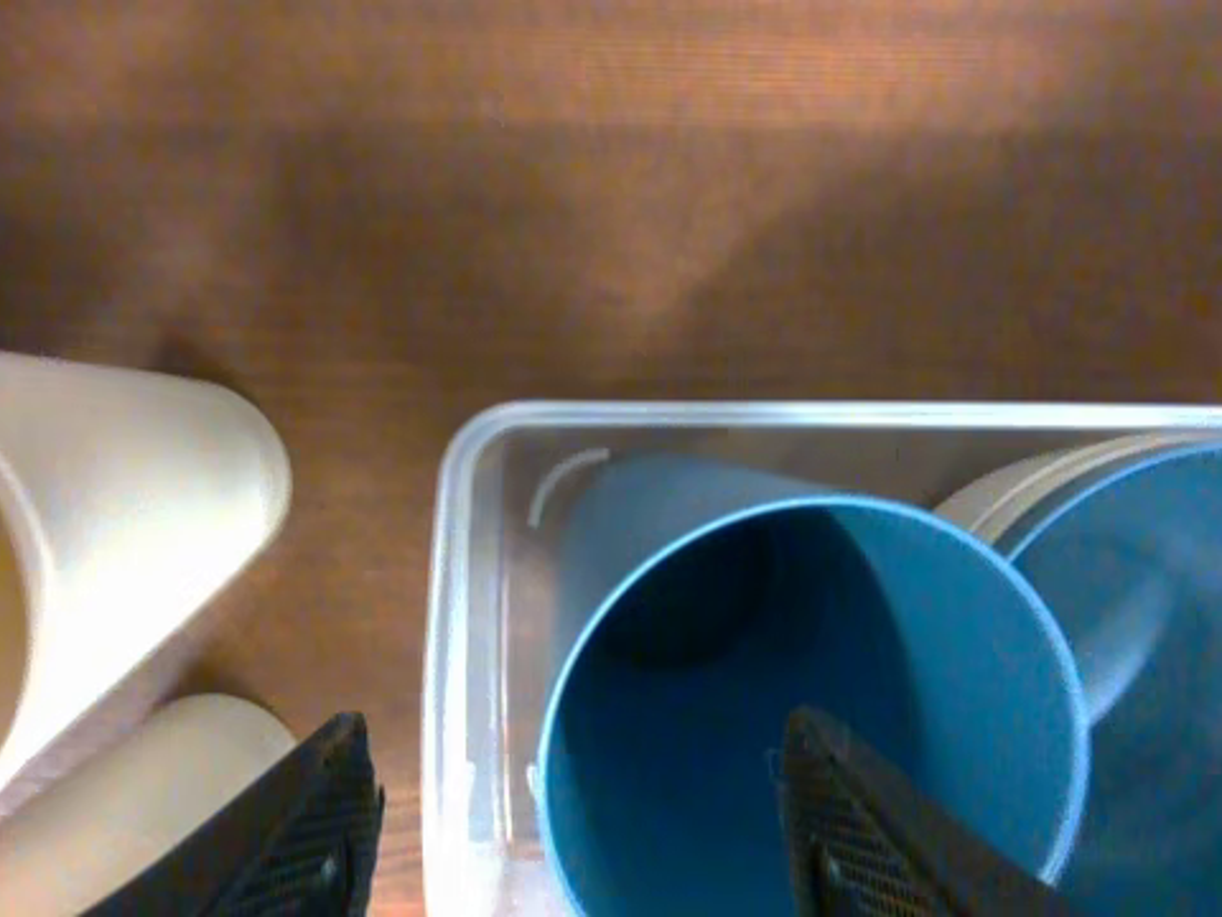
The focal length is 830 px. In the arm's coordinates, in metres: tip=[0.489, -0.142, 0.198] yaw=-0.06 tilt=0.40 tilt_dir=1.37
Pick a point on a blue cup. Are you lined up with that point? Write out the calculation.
Blue cup: pixel (701, 602)
Spot straight below the gripper: (552, 519)
Error right in the picture ≈ 0.051 m
Error up in the picture ≈ -0.026 m
Picture right, in the arm's axes = (cos(yaw), sin(yaw)) = (cos(-0.06), sin(-0.06)) = (0.998, -0.060)
Picture up, in the arm's axes = (-sin(yaw), cos(yaw)) = (0.060, 0.998)
Move = error right × picture right + error up × picture up = 0.051 × (0.998, -0.060) + (-0.026) × (0.060, 0.998) = (0.049, -0.029) m
New position = tip + move = (0.489, -0.142) + (0.049, -0.029) = (0.538, -0.171) m
Length of the move = √(0.049² + (-0.029)²) = 0.057 m
Lined up (within 0.02 m)? 0.057 ≥ 0.02, so no
